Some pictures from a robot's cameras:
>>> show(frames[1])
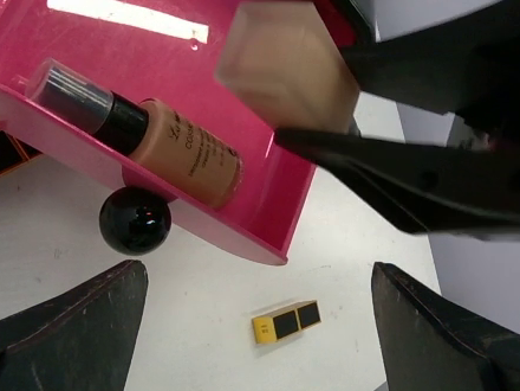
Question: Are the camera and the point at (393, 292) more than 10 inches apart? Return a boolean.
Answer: false

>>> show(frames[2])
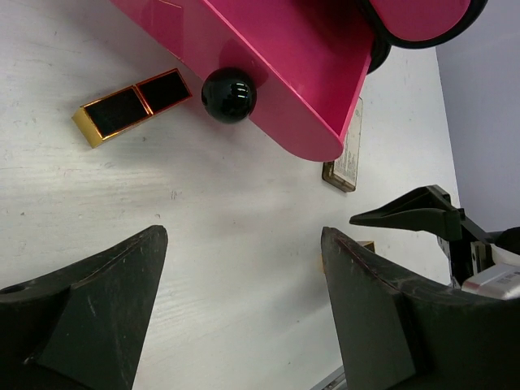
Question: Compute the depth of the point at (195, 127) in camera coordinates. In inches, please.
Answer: 10.1 inches

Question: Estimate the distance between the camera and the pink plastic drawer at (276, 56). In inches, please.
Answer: 9.1 inches

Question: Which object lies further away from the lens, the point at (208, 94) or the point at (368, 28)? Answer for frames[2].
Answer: the point at (368, 28)

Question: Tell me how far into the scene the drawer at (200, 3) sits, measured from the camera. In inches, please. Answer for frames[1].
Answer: 9.9 inches

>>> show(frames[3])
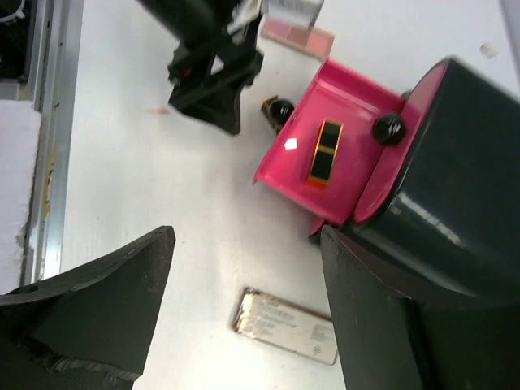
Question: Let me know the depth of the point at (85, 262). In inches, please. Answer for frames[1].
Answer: 11.9 inches

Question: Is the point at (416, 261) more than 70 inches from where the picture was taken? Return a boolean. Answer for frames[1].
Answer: false

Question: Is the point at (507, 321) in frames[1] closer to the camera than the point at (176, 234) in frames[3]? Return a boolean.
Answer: false

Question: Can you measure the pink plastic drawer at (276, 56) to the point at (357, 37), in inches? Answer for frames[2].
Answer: 2.8 inches

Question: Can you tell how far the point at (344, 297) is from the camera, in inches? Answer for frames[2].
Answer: 4.4 inches

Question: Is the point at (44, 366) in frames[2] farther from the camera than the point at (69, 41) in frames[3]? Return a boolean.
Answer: false

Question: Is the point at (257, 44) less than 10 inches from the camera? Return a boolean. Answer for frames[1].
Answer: true

